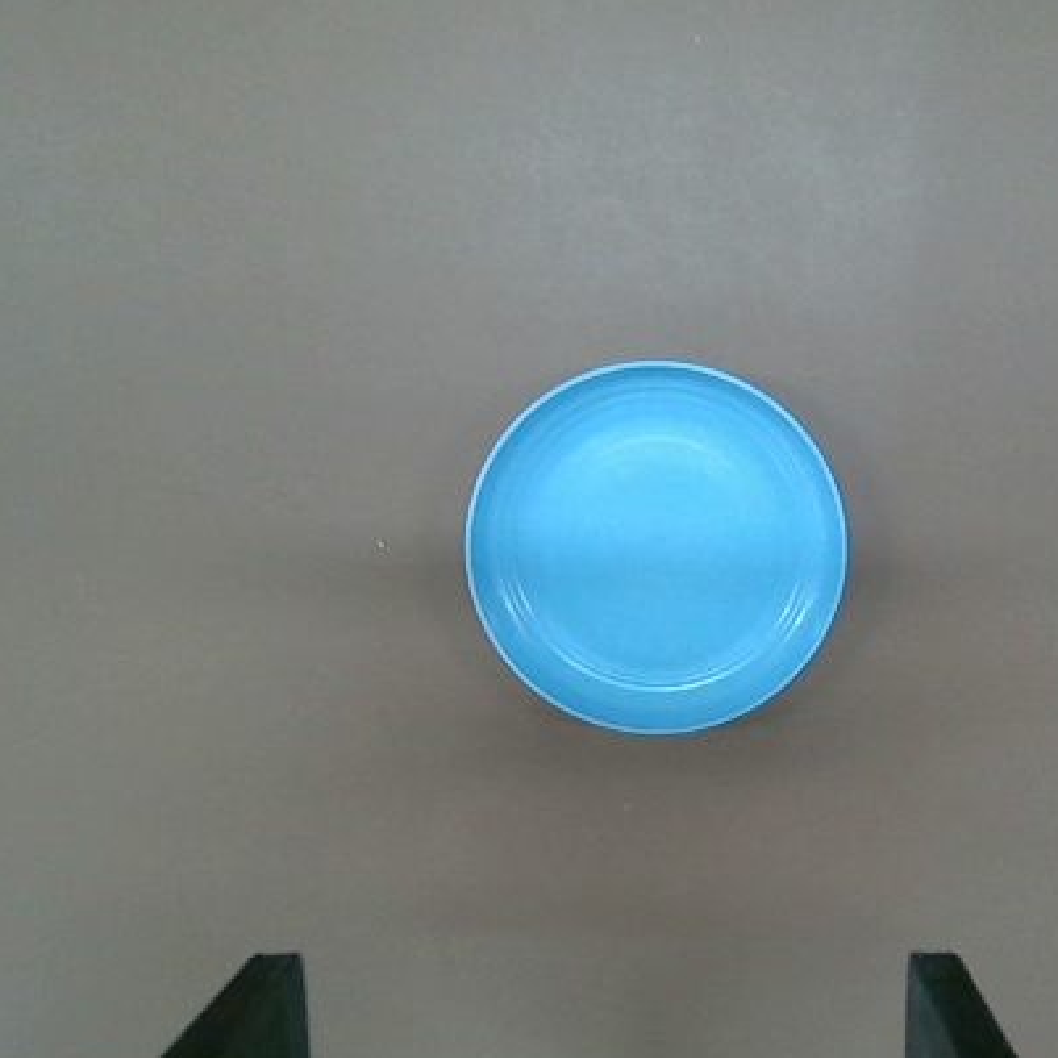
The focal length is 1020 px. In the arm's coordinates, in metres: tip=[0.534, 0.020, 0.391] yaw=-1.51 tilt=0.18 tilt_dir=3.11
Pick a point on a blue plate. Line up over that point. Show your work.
Blue plate: at (656, 527)
Where the gripper would land: (665, 513)
Error right in the picture ≈ -0.004 m
Error up in the picture ≈ -0.008 m
Picture right, in the arm's axes = (cos(yaw), sin(yaw)) = (cos(-1.51), sin(-1.51)) = (0.061, -0.998)
Picture up, in the arm's axes = (-sin(yaw), cos(yaw)) = (0.998, 0.061)
Move = error right × picture right + error up × picture up = -0.004 × (0.061, -0.998) + (-0.008) × (0.998, 0.061) = (-0.008, 0.004) m
Goal = tip + move = (0.534, 0.020) + (-0.008, 0.004) = (0.526, 0.024) m
Length of the move = √((-0.008)² + 0.004²) = 0.009 m
Lined up already (within 0.02 m)? 0.009 < 0.02, so yes
